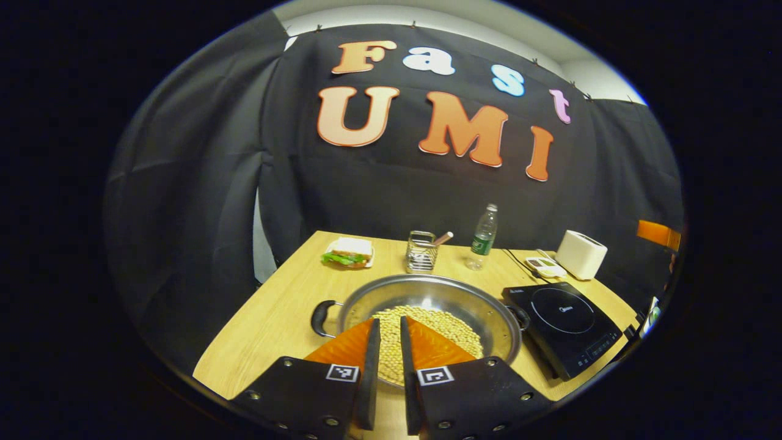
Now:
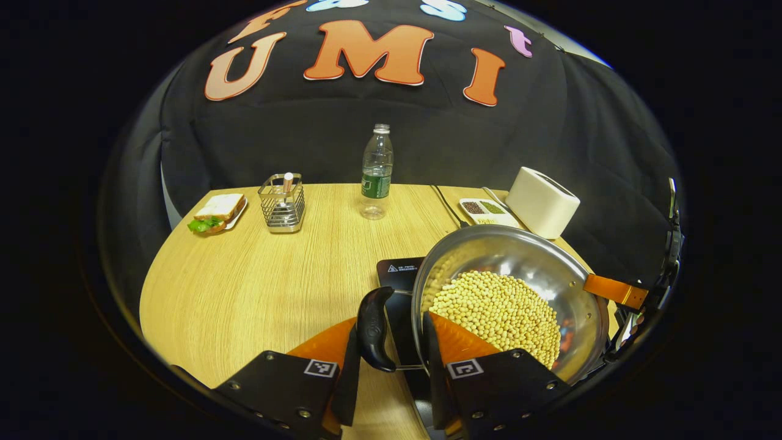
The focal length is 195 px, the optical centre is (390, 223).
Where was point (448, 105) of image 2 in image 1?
[515, 182]
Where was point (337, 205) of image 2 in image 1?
[447, 259]
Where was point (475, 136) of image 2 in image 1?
[531, 208]
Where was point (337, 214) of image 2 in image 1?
[451, 265]
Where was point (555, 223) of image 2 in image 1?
[590, 268]
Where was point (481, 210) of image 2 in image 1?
[540, 264]
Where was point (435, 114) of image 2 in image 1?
[507, 191]
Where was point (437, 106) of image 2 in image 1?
[508, 185]
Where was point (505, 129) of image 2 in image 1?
[551, 200]
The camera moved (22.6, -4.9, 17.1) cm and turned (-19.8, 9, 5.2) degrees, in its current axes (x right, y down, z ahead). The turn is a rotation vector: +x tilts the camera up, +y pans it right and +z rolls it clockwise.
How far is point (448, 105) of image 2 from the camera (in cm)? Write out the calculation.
Match in image 1: (515, 182)
Lens distortion: too large to triangulate
Depth ~ 52.2 cm
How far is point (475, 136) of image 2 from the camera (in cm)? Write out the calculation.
Match in image 1: (531, 208)
Lens distortion: too large to triangulate
Depth ~ 60.9 cm
